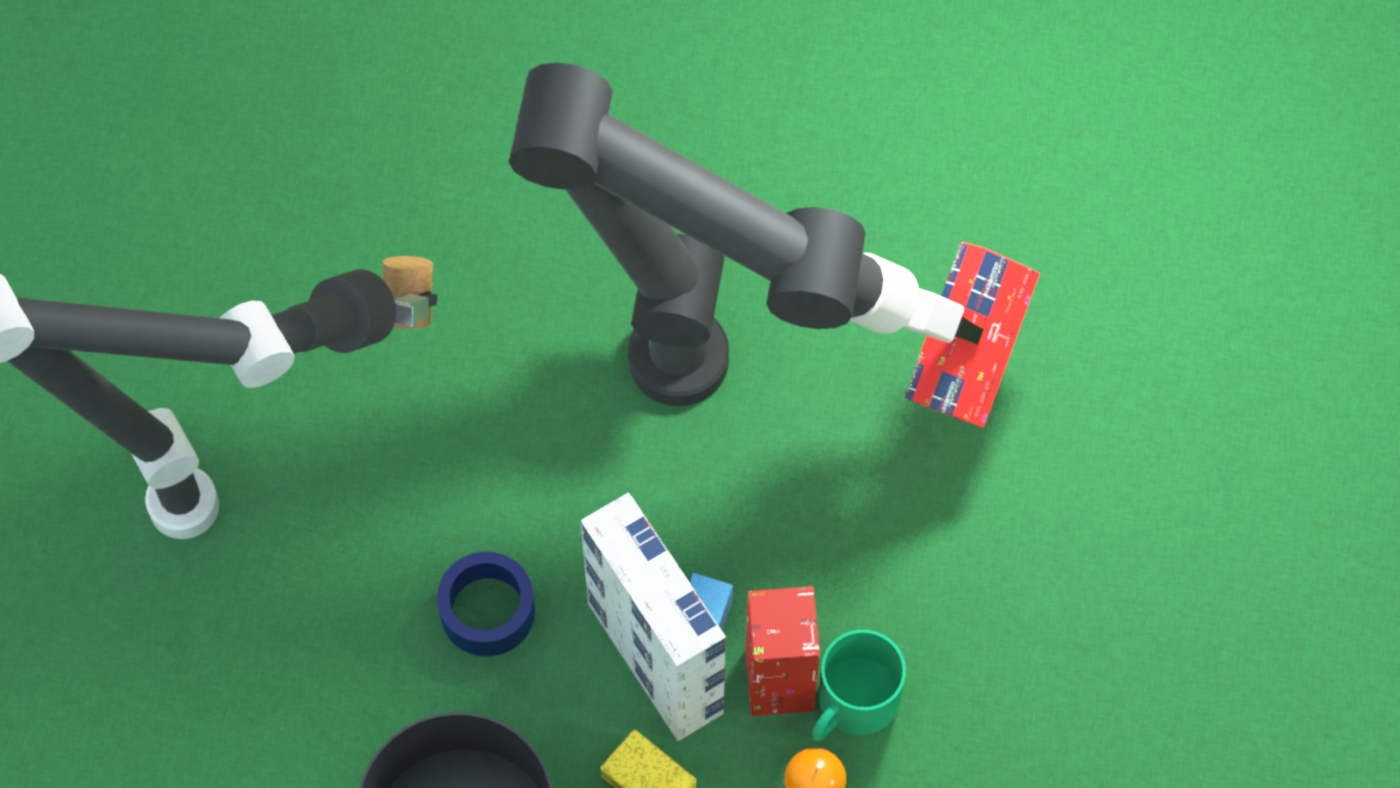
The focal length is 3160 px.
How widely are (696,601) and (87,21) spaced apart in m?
1.105

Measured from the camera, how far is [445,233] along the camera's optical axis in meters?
3.578

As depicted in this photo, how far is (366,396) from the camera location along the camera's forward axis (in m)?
3.498

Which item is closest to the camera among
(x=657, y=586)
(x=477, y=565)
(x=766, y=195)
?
(x=657, y=586)

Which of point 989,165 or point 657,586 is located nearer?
point 657,586

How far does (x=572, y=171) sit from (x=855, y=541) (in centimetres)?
62.1

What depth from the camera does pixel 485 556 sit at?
337.1cm

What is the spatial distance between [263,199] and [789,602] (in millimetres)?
828

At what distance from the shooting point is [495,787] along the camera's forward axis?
3.315 m

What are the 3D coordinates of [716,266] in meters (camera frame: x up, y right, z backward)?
(0.135, 0.017, -3.334)

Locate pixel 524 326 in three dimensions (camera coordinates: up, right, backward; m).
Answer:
(0.076, -0.196, -3.532)

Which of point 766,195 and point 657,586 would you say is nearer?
point 657,586

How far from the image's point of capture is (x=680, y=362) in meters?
3.437

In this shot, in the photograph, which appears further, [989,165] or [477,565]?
[989,165]

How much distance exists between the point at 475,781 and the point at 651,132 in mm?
794

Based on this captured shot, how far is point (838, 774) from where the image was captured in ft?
10.739

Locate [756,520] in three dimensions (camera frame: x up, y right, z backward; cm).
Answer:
(-13.8, 6.2, -344.0)

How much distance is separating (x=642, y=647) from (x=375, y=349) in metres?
0.520

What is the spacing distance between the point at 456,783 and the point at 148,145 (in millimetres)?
847

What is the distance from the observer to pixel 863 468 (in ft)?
11.365

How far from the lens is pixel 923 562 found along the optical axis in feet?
11.222

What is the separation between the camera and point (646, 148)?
3.044 m

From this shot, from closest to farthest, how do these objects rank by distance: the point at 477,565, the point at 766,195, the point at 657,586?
the point at 657,586 < the point at 477,565 < the point at 766,195
